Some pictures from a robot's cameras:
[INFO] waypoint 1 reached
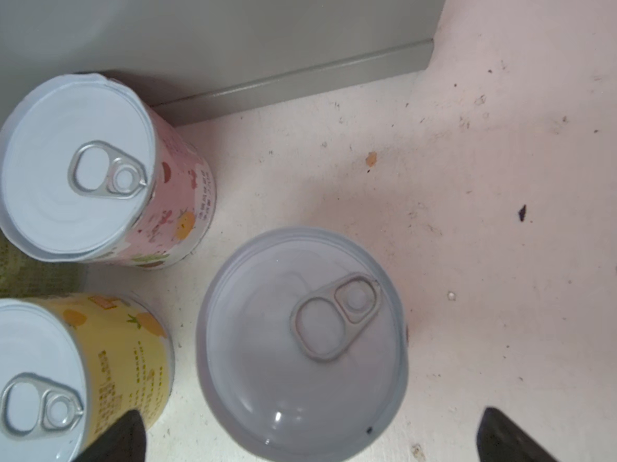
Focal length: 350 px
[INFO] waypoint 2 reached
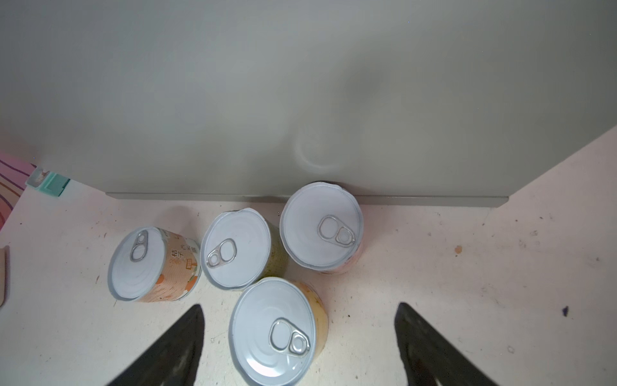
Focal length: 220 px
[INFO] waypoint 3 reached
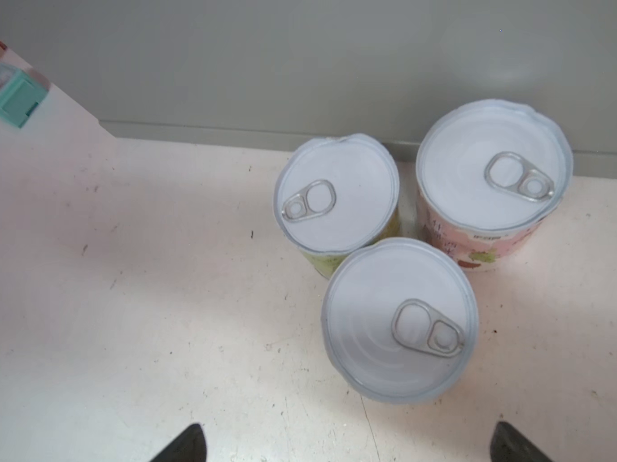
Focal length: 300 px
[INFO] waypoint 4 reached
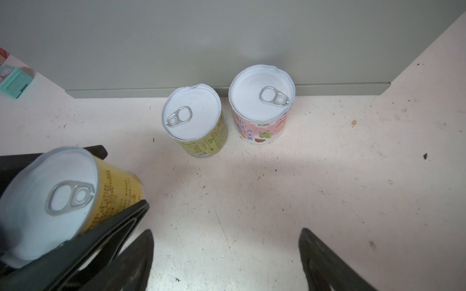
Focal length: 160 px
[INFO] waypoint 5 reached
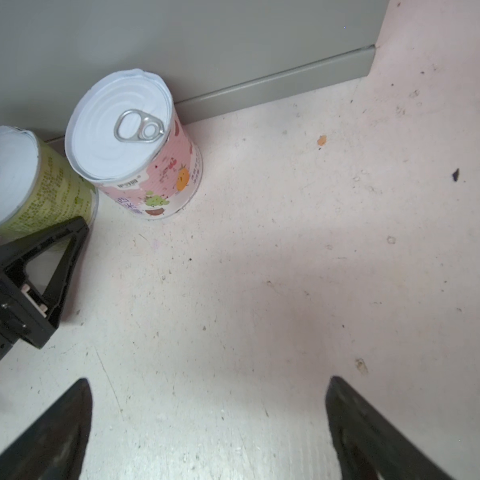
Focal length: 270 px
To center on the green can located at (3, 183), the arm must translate left.
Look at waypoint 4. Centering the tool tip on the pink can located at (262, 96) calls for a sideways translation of 47mm right.
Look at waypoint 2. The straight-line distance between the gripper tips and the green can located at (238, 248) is 126mm.
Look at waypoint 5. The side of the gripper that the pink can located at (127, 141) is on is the left.
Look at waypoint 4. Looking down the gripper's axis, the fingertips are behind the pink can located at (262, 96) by 129mm.
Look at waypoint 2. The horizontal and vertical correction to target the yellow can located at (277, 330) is 13mm left and 82mm down.
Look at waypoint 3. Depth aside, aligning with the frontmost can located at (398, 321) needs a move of 28mm right and 0mm up.
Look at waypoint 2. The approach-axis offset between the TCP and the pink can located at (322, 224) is 99mm.
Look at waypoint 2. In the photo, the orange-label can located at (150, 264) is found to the left of the gripper.
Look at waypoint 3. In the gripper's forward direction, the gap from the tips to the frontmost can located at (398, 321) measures 58mm.
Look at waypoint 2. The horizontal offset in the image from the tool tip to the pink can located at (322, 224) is 26mm right.
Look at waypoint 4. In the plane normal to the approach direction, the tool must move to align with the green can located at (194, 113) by 32mm left and 31mm up.
